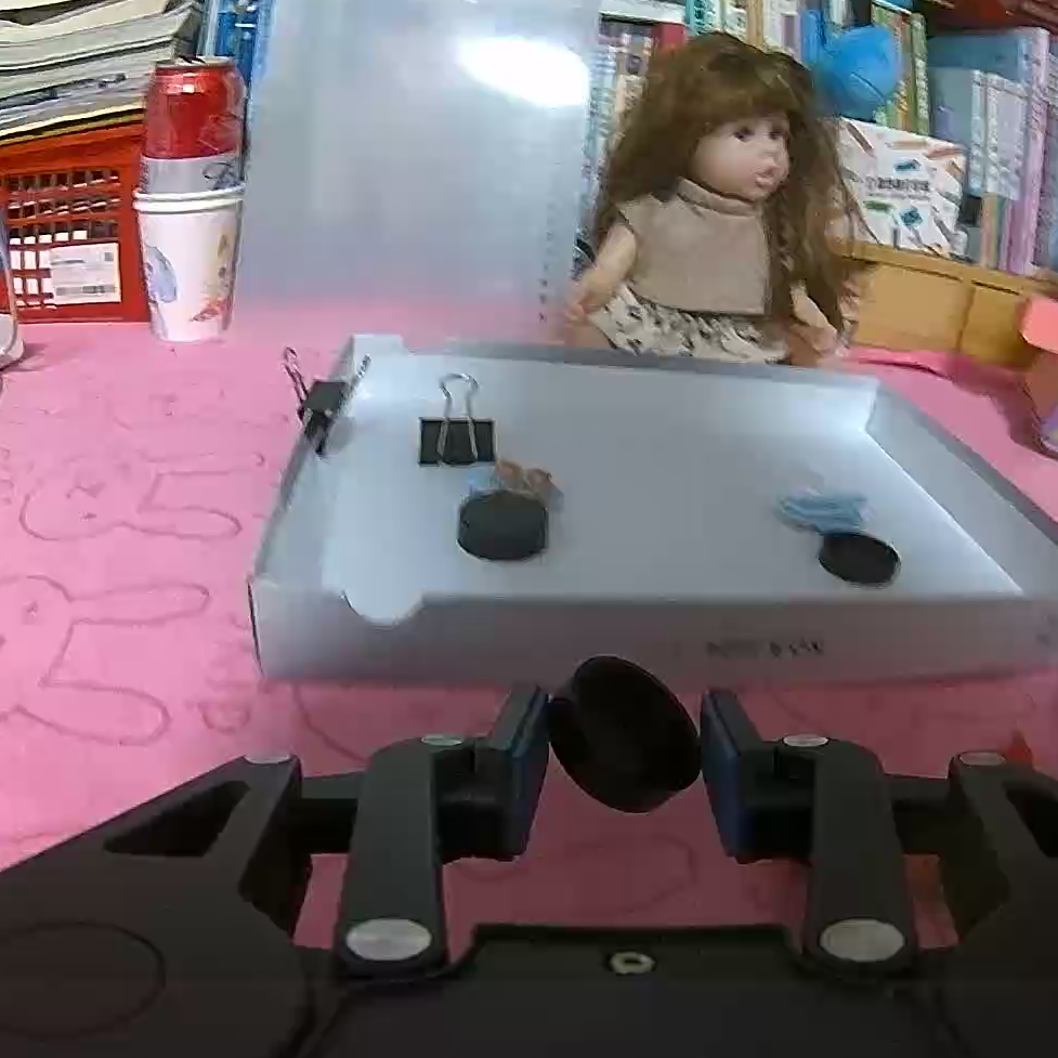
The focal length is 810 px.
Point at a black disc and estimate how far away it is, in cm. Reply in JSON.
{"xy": [859, 558], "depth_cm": 32.4}
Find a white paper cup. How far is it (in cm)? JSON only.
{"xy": [185, 235], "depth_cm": 42.9}
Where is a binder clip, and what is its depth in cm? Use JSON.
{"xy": [456, 441], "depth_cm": 34.6}
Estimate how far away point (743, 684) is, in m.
0.244
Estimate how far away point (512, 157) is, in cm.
48.4
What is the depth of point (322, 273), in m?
0.475
